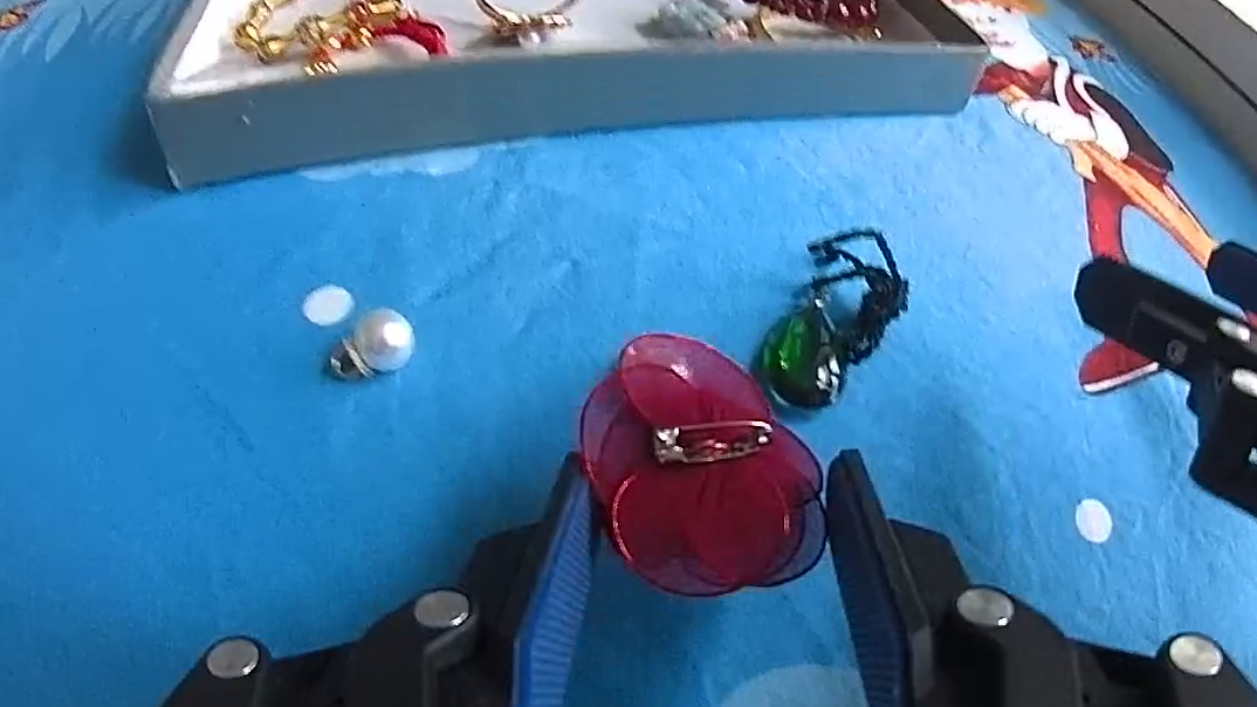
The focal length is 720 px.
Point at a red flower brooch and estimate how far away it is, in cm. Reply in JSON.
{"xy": [707, 495], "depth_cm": 11.5}
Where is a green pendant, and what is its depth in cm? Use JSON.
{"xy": [798, 363], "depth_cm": 17.3}
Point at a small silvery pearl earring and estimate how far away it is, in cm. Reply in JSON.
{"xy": [382, 342], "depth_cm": 14.7}
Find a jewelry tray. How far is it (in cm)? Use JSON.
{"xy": [226, 115], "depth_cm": 16.1}
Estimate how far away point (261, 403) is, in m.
0.139
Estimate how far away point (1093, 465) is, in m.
0.174
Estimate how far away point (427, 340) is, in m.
0.161
